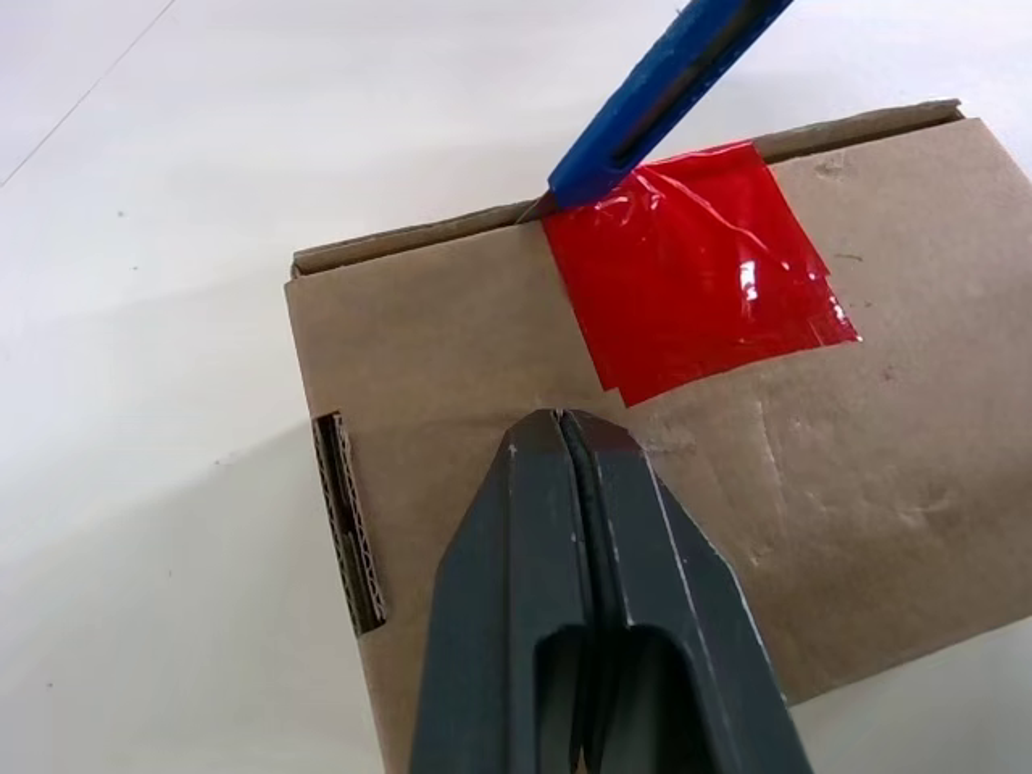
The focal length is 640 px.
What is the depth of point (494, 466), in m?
0.08
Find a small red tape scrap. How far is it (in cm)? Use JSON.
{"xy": [694, 273], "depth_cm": 11.4}
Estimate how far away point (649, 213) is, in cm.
11.8
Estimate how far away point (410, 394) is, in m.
0.10
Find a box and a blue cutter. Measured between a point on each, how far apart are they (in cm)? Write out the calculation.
Box: pixel (858, 479), depth ≈ 10.1 cm
Blue cutter: pixel (711, 33), depth ≈ 8.6 cm
Gap in the image plane ≈ 6.9 cm
Depth gap = 10.1 − 8.6 = 1.5 cm
Straight-line distance = √(gap in the image plane² + depth gap²) = √(6.9² + 1.5²) = 7.1 cm
